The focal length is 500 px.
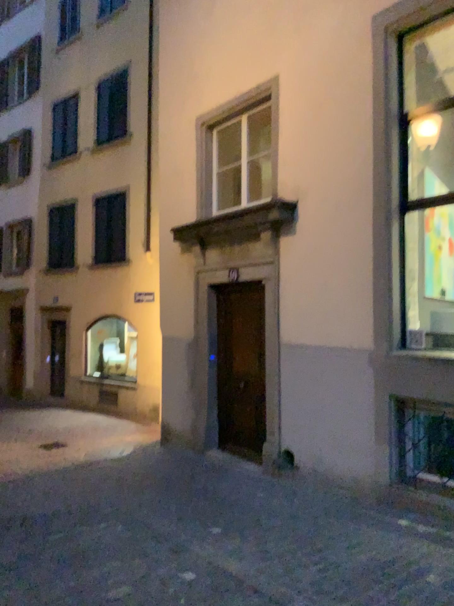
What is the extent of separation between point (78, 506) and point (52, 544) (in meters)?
0.81

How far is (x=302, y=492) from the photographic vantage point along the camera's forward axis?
4.69 metres

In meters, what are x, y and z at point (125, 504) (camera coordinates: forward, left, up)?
(4.55, 0.91, -1.88)

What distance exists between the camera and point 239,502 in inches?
177

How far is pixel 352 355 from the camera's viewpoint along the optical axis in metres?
4.86

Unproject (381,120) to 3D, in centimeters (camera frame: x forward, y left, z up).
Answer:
(467, -144, 163)

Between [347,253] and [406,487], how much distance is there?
2215 mm

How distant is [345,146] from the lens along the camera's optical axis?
4949 mm

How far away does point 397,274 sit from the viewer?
4.66m

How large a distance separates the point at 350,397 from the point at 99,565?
269 centimetres

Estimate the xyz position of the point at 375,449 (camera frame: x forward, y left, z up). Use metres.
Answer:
(4.72, -1.41, -1.44)

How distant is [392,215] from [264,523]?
9.52ft

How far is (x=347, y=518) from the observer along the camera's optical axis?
13.3 feet

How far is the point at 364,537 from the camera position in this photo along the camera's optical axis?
12.0 ft

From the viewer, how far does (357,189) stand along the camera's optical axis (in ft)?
16.0

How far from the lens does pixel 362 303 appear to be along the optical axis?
4.82 metres

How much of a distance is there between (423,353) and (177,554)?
2.65 m
